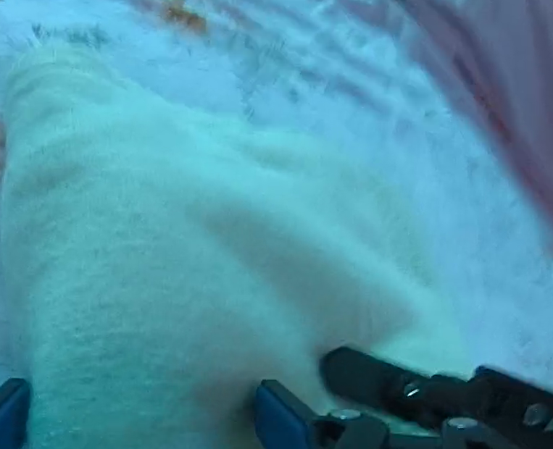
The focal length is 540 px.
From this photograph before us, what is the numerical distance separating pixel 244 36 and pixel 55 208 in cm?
26.5

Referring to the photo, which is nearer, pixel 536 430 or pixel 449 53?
pixel 536 430

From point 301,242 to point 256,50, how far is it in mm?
215

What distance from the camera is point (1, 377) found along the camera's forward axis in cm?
14.7

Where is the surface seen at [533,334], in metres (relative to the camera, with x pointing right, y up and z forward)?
(0.223, -0.087, 0.415)

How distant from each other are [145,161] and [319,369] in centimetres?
9.6

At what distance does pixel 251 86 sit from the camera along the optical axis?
1.107ft

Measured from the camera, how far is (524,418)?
0.141 metres

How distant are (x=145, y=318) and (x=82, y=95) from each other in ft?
0.307

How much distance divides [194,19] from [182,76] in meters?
0.077

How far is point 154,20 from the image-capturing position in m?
0.325

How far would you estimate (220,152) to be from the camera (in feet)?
0.722

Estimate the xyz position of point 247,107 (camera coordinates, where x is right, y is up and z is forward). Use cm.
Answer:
(-1.6, 7.0, 31.9)

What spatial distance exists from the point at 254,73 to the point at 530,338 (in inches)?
11.90

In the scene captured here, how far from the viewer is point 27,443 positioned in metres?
0.120

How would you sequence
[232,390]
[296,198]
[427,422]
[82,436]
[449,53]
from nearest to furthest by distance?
[82,436]
[232,390]
[427,422]
[296,198]
[449,53]

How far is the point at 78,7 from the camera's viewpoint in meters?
0.288

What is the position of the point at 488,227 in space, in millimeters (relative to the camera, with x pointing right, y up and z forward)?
(194, 0, 463)

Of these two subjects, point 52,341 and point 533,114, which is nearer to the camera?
point 52,341

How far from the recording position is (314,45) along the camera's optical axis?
1.471 feet

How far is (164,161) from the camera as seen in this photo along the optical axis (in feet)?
0.596

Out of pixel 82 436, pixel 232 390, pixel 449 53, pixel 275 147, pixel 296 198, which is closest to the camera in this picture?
pixel 82 436

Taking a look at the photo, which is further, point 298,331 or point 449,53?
point 449,53
